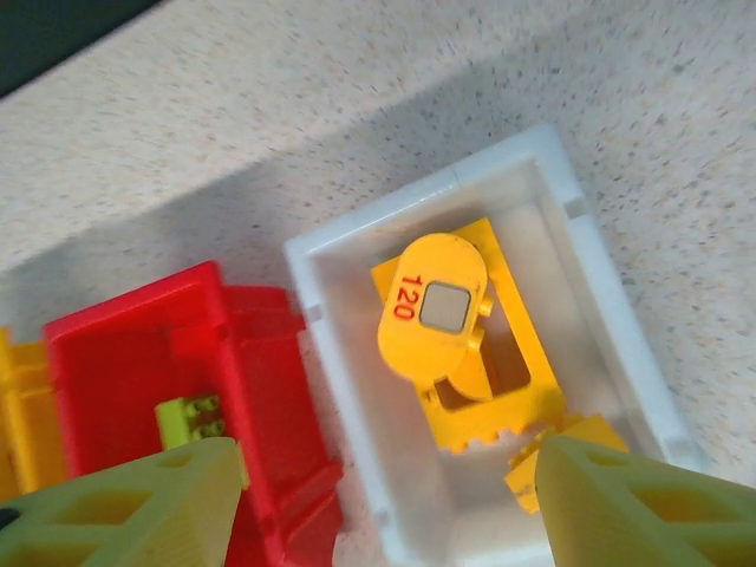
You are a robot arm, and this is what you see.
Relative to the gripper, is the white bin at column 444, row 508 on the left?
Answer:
no
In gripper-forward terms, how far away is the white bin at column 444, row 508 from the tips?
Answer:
9.6 cm ahead.
